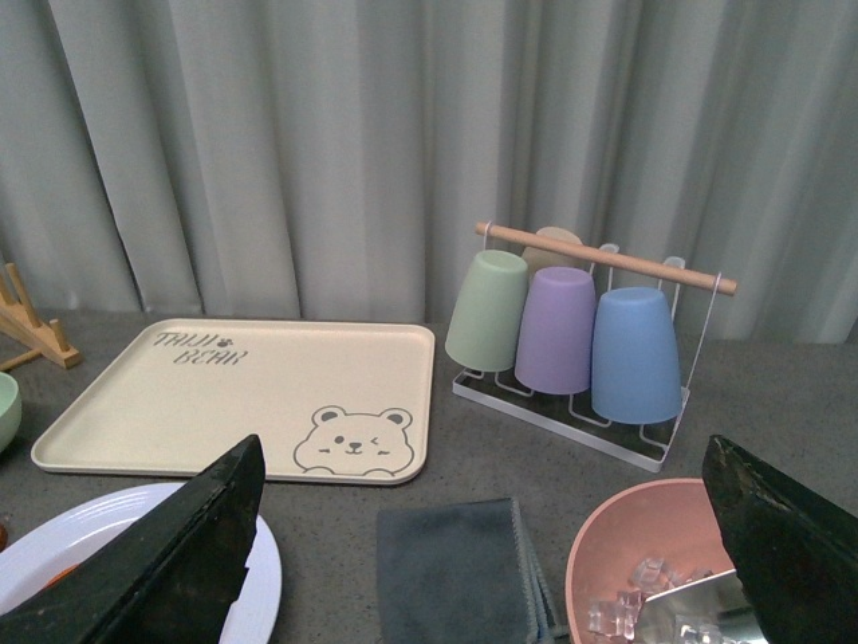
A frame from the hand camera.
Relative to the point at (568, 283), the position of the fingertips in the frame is lower.
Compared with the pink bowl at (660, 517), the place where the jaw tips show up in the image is higher.
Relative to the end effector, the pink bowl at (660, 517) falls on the right.
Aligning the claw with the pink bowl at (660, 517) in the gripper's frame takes 15 cm to the right and 23 cm down.
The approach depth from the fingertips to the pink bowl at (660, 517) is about 18 cm.
